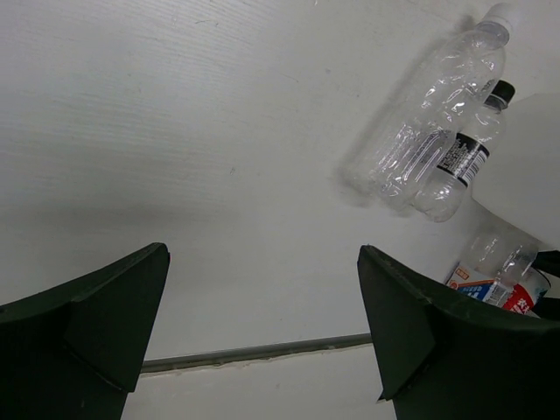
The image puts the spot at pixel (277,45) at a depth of 272 mm.
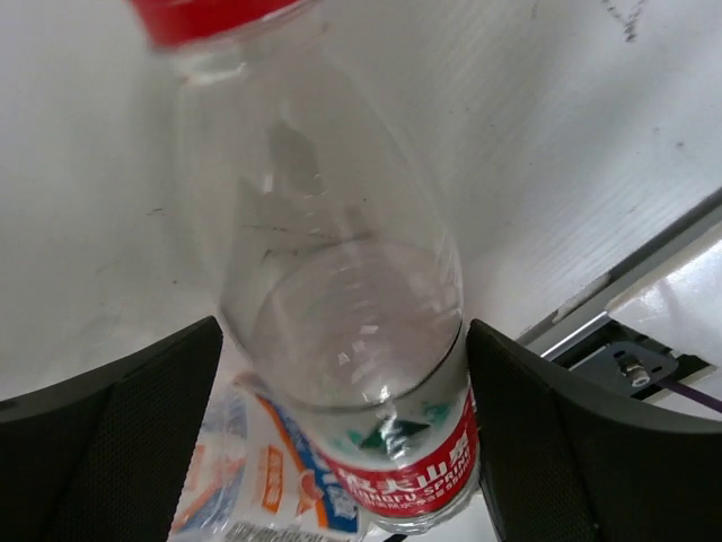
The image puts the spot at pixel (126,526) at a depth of 91 mm.
